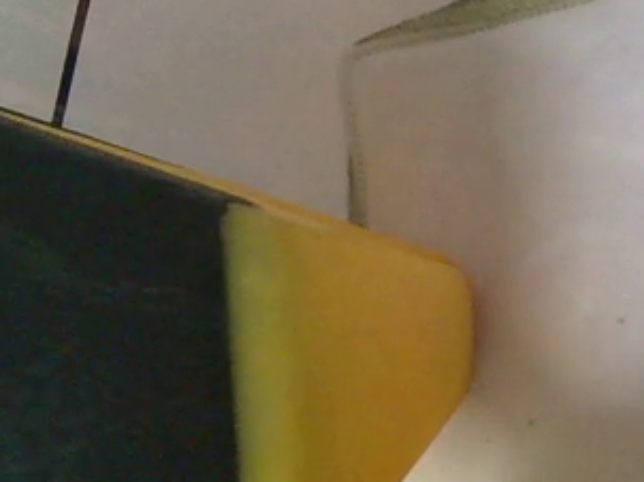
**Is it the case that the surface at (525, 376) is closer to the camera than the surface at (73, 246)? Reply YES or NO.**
NO

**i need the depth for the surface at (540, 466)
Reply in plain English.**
Its depth is about 3.9 inches.

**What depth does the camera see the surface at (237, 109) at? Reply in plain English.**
5.6 inches.

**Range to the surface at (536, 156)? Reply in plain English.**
Around 4.1 inches.

